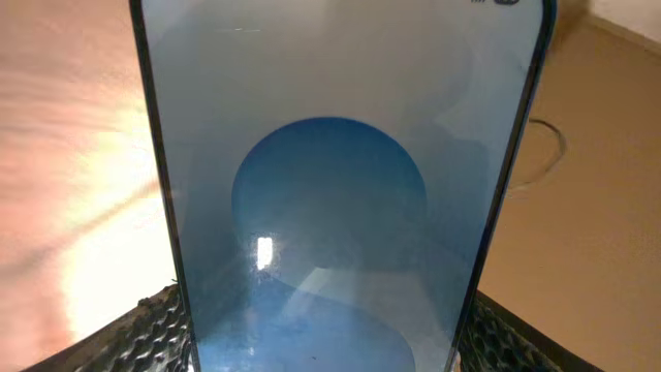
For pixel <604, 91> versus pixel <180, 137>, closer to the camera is pixel <180, 137>.
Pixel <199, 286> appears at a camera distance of 8.5cm.
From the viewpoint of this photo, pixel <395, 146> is 6.9cm away.
